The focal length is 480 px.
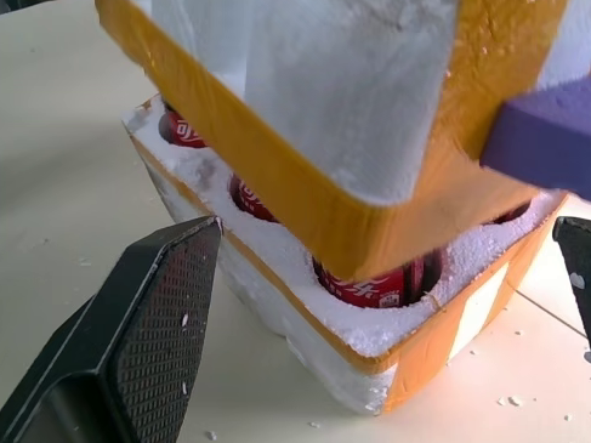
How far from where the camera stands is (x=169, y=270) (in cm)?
7.5

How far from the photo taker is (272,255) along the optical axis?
0.232 m

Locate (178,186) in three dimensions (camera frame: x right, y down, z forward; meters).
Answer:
(-0.068, -0.021, 0.286)

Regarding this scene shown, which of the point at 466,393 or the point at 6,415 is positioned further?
the point at 466,393

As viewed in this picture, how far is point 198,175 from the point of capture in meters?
0.278

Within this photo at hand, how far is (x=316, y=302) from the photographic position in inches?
8.28

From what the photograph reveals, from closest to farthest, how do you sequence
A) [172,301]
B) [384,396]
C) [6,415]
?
[6,415] → [172,301] → [384,396]

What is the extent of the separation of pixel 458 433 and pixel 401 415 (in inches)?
1.22

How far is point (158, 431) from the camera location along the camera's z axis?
7.1cm

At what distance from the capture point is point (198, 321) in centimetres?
9.0

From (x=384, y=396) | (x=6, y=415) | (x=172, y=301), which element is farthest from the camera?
(x=384, y=396)

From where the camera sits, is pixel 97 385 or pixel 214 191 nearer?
pixel 97 385

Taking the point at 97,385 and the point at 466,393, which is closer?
the point at 97,385

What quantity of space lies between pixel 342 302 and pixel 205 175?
4.59 inches

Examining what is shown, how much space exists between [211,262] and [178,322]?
0.020 meters

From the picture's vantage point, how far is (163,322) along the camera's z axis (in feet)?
0.239

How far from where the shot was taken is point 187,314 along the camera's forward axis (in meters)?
0.084

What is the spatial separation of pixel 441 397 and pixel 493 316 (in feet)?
0.195

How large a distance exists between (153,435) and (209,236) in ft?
0.124

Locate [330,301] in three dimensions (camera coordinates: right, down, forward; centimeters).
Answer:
(1.6, 3.5, 21.1)

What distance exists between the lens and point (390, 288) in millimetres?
209

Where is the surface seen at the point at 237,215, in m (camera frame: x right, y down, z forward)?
(-0.030, -0.003, 0.253)

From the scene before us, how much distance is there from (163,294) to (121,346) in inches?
0.49
